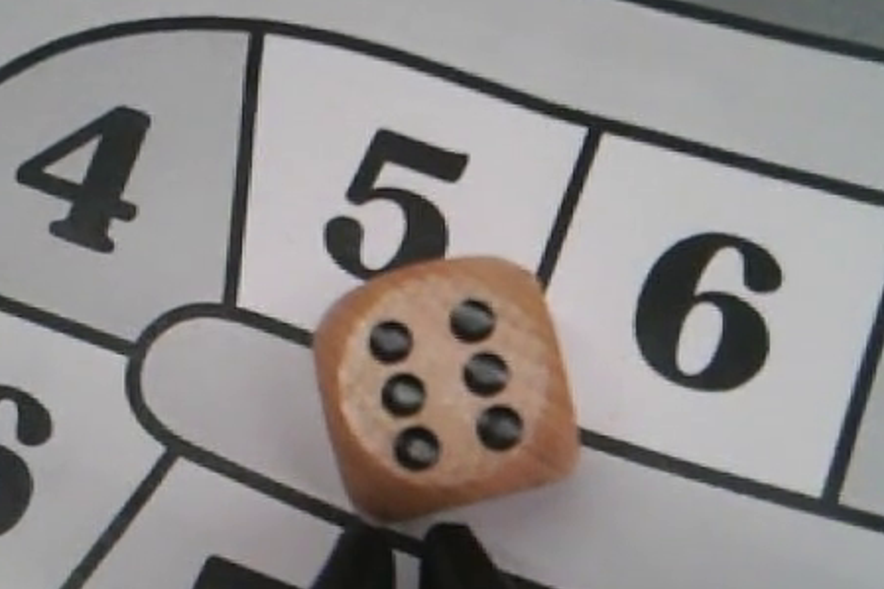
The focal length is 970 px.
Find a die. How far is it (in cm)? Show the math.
Location: (440, 363)
Edge pixels: (323, 414), (559, 354)
Apparent size = √((559 - 323)² + (414 - 354)²) = 244 px
True size ≈ 2.9 cm
Depth = focal length · true size / apparent size = 970 · 2.9 / 244 = 11.5 cm
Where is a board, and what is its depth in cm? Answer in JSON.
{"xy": [46, 485], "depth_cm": 14.5}
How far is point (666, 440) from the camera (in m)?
0.138
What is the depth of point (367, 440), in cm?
11.3
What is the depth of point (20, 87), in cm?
15.5
